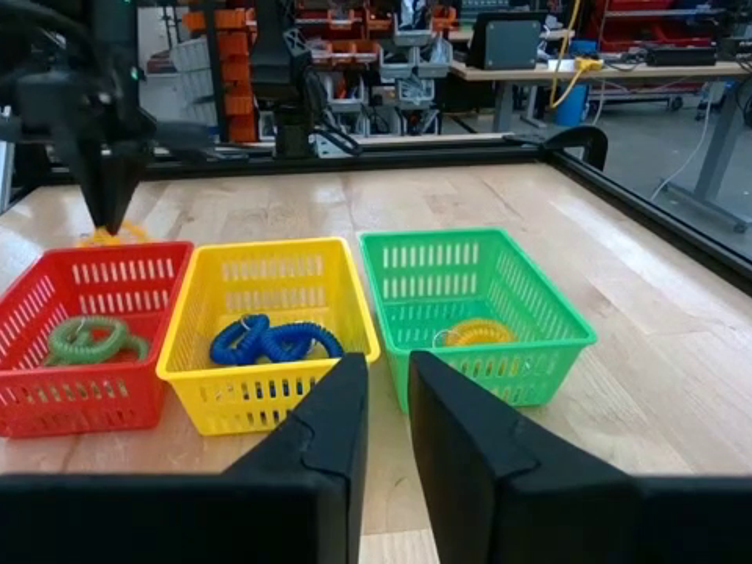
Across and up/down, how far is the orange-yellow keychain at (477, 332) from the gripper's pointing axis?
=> 3.1 inches to the right / 3.5 inches down
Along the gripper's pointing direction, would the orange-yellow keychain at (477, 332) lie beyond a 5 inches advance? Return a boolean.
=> true
